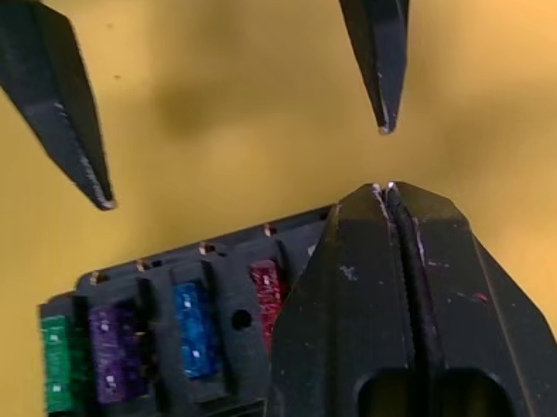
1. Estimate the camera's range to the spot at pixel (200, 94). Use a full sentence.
In this image, the depth of the spot at pixel (200, 94) is roughly 0.174 m.
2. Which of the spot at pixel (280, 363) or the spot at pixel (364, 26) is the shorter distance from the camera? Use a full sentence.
Between the spot at pixel (280, 363) and the spot at pixel (364, 26), the one closer to the camera is the spot at pixel (280, 363).
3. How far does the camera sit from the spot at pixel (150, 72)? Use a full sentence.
The distance between the lens and the spot at pixel (150, 72) is 0.177 m.
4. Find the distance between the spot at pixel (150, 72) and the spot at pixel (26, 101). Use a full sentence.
Between the spot at pixel (150, 72) and the spot at pixel (26, 101), the distance is 0.055 m.
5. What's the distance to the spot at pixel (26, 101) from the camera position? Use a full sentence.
The distance between the lens and the spot at pixel (26, 101) is 0.128 m.
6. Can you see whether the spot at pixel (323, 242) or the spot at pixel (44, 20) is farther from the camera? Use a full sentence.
In this photo, of the spot at pixel (323, 242) and the spot at pixel (44, 20), the more distant one is the spot at pixel (44, 20).
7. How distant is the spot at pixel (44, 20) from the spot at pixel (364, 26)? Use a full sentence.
The distance of the spot at pixel (364, 26) from the spot at pixel (44, 20) is about 0.076 m.
